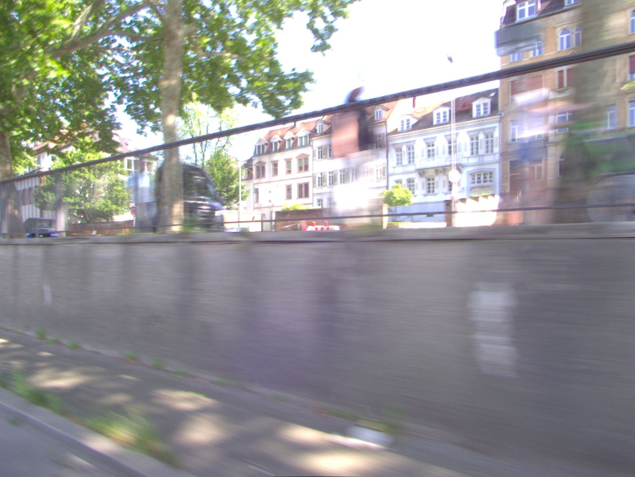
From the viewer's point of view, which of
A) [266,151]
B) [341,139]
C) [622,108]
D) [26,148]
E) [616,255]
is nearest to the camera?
[616,255]

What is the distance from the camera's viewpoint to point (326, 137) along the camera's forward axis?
11.2 ft

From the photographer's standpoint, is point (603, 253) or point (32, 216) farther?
point (32, 216)

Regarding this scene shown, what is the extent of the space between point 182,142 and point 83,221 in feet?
7.48

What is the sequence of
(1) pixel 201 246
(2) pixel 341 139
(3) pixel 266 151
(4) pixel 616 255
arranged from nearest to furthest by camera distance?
1. (4) pixel 616 255
2. (2) pixel 341 139
3. (3) pixel 266 151
4. (1) pixel 201 246

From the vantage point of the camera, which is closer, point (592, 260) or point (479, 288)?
point (592, 260)

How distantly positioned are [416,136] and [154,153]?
10.4 feet

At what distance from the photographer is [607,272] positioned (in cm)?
221

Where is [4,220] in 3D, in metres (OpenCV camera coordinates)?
(-5.52, -0.31, 6.81)

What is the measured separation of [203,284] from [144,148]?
1883 mm

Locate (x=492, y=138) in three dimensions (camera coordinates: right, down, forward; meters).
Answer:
(1.18, -0.64, 2.65)

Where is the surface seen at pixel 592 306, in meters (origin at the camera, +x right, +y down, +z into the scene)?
(1.58, 0.37, 2.25)

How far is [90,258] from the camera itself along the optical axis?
5.05 metres

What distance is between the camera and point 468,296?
2585 millimetres

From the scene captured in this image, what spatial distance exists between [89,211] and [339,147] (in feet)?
12.3

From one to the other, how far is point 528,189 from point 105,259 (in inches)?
190

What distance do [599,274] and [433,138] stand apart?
4.33 ft

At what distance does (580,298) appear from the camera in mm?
2262

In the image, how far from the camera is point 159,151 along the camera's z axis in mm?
4520

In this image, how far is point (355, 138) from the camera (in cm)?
330

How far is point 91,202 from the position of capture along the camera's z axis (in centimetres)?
525

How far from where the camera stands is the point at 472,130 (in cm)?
276
